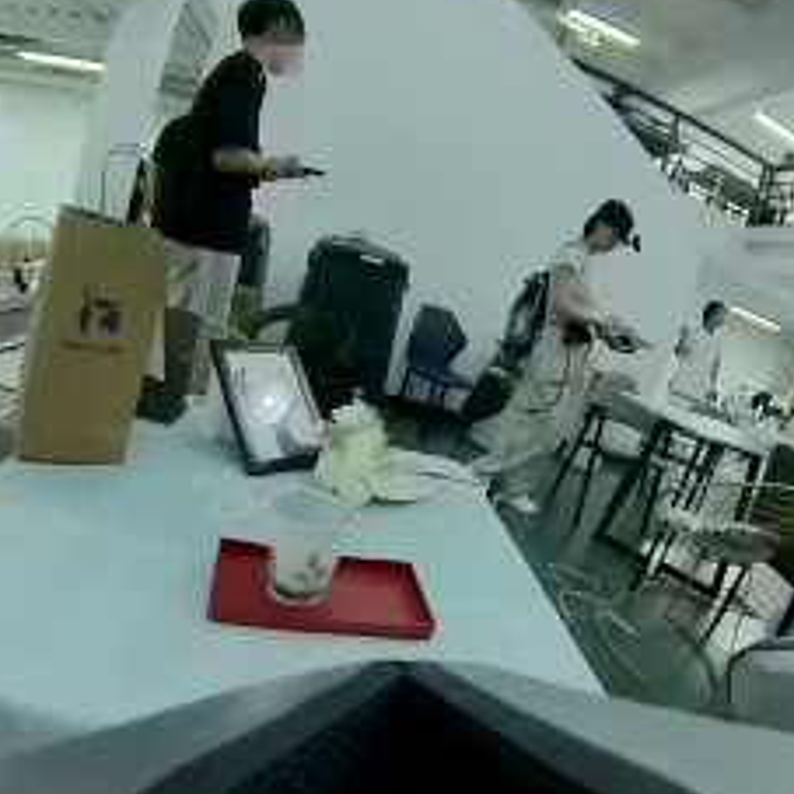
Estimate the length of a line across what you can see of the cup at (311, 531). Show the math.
Physical span ~ 9.8 cm
Edges: (311, 487), (311, 599)
Span in the image = 599 - 487 = 112 px
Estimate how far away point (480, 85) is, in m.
3.110
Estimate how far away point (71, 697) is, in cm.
27.9
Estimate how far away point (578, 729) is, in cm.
7.5
